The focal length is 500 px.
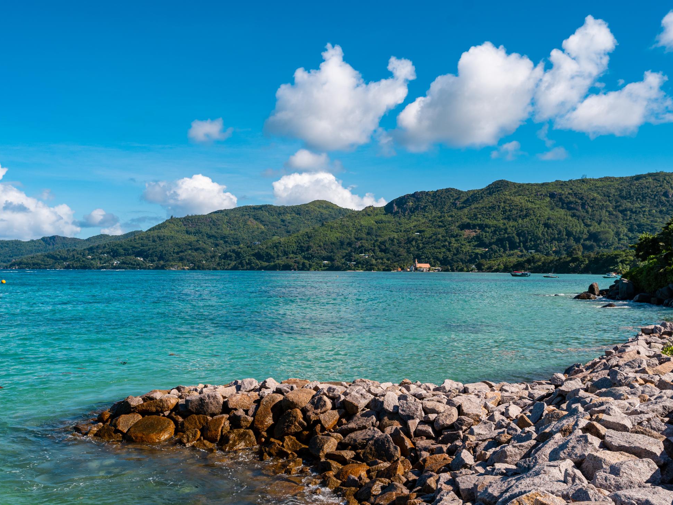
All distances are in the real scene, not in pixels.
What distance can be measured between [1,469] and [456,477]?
8336mm

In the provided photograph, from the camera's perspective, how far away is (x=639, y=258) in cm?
7728

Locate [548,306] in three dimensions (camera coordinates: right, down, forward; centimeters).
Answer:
(1927, 500, 4698)

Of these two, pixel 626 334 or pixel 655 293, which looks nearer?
pixel 626 334

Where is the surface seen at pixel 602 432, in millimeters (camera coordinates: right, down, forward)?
(3532, 2403, 6884)

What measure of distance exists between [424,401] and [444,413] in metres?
0.65

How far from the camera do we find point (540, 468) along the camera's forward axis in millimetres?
6175

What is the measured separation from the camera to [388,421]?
9.98 metres

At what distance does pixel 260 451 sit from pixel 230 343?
1400 centimetres

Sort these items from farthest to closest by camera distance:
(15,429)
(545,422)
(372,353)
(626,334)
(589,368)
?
(626,334)
(372,353)
(589,368)
(15,429)
(545,422)

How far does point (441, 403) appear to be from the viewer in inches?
401

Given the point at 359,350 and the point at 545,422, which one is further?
the point at 359,350

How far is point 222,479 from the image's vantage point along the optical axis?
8.83 m

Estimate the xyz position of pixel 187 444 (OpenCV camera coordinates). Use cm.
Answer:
(-321, 411, 1051)

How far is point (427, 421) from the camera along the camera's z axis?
988 centimetres

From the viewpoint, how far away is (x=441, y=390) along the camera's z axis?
12.3 m

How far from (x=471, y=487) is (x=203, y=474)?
4956 mm

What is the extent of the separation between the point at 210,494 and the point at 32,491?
312 cm

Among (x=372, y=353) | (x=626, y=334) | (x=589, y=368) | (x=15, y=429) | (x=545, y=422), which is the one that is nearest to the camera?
(x=545, y=422)

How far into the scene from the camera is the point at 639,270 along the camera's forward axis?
2393 inches

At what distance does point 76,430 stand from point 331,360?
32.9 feet

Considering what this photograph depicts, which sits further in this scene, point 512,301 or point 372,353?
point 512,301

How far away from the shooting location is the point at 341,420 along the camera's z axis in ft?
34.8
